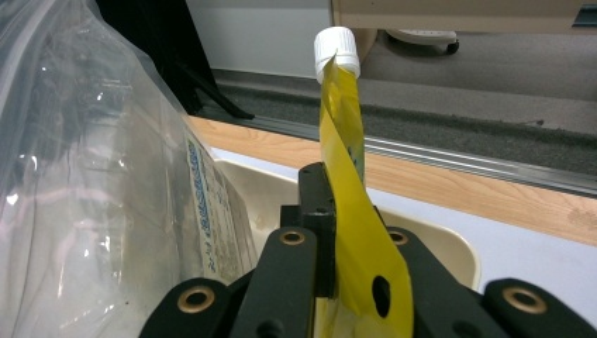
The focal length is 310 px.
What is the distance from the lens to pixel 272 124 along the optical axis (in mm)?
1454

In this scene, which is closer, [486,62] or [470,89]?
[470,89]

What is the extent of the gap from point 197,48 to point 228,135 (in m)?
1.07

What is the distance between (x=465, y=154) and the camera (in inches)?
43.49

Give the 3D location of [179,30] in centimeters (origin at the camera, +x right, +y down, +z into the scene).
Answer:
(-51.1, -59.8, 131.5)

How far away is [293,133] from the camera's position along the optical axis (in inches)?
54.44

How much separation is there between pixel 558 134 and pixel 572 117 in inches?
4.54

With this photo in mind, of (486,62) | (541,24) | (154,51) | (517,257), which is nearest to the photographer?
(517,257)

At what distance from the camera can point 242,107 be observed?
62.50 inches

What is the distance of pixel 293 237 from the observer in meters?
0.07

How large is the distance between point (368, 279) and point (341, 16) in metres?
1.36

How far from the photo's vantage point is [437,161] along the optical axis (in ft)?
3.61

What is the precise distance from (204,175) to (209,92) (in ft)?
4.57

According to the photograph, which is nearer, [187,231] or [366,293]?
[366,293]

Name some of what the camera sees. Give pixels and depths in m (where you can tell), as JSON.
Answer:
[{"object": "bag", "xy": [85, 183]}, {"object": "yellow pouch", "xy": [352, 204], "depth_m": 0.078}]

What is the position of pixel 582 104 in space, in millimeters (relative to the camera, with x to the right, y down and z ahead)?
(1081, -243, 1156)

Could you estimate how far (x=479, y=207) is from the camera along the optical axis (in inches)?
12.77

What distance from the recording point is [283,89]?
1621 mm
